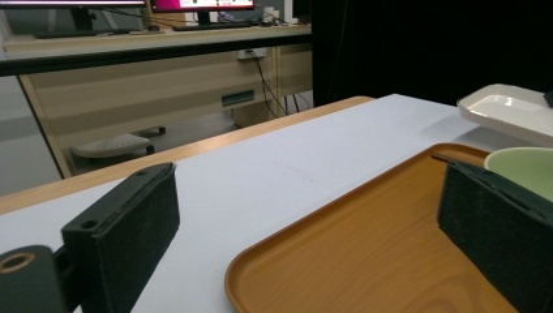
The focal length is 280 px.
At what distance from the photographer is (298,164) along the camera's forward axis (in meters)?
0.391

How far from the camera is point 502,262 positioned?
0.070 metres

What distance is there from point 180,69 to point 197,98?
16.7 cm

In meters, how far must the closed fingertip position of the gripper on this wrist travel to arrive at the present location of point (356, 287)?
0.143

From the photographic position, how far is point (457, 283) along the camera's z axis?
21.0cm

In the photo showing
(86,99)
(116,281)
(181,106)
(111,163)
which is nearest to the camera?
(116,281)

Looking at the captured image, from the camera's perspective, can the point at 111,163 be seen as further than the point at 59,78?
Yes

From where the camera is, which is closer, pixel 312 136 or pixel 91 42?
pixel 312 136

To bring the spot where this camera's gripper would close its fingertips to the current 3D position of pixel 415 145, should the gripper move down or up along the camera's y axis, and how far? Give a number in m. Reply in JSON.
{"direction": "up", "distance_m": 0.024}

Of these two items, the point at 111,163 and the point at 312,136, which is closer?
the point at 312,136

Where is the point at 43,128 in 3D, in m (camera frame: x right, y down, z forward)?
(-0.927, -0.111, 1.113)

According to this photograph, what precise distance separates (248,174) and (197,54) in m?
0.852

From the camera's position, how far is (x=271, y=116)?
5.893 feet

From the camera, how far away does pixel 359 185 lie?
1.112 feet

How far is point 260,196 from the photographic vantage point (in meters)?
0.326

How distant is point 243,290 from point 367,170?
0.755 ft

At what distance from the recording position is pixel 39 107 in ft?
3.561

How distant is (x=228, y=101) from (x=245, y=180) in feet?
4.161

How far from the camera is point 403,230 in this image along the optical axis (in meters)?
0.265

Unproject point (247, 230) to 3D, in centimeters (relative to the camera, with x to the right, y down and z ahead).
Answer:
(-2.9, 7.2, 27.6)

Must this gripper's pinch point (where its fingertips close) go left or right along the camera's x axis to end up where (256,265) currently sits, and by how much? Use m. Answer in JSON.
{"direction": "left", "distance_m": 0.027}

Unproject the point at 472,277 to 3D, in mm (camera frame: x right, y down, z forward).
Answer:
(150, 93, 215)

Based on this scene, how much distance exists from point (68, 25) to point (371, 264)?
2015 mm

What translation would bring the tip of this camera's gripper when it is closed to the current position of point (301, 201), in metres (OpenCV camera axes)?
(0.018, 0.043, 0.201)

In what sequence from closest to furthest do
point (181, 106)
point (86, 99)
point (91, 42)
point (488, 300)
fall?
point (488, 300) → point (91, 42) → point (86, 99) → point (181, 106)

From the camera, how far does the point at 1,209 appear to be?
1.134 ft

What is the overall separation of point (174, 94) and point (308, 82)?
0.848 m
